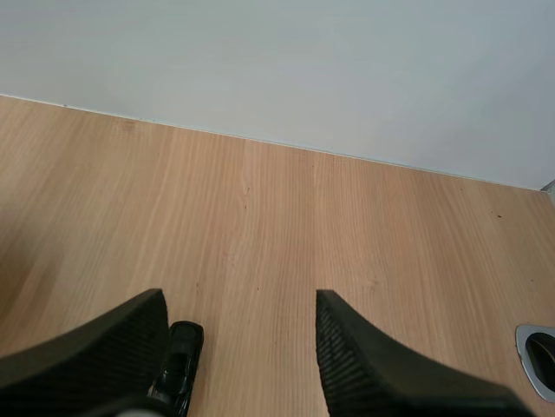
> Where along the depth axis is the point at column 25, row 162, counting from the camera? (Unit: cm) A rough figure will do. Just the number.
32
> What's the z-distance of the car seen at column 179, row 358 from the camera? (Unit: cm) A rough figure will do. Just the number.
24
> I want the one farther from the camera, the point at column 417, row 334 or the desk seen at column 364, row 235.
desk seen at column 364, row 235
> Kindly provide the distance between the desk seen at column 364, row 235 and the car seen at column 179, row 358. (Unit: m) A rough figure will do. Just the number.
0.21
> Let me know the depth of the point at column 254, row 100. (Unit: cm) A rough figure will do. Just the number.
35
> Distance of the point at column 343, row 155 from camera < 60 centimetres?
yes
